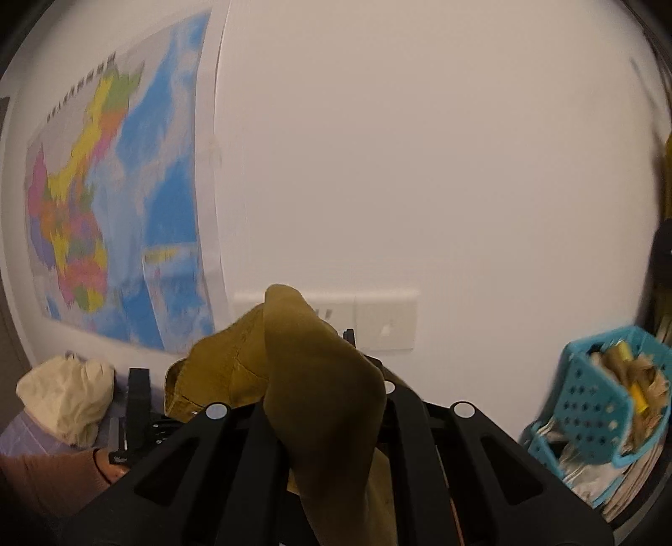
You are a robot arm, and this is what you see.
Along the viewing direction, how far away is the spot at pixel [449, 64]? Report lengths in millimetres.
It's roughly 237 millimetres from the lens.
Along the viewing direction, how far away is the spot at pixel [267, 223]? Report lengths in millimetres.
It's roughly 343 millimetres from the lens.
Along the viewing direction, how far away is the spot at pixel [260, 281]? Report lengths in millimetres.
It's roughly 373 millimetres from the lens.
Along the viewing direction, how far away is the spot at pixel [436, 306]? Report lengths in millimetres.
It's roughly 342 millimetres from the lens.
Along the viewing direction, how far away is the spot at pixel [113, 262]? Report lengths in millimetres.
It's roughly 408 millimetres from the lens.
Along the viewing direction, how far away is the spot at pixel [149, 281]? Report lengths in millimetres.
It's roughly 411 millimetres from the lens.
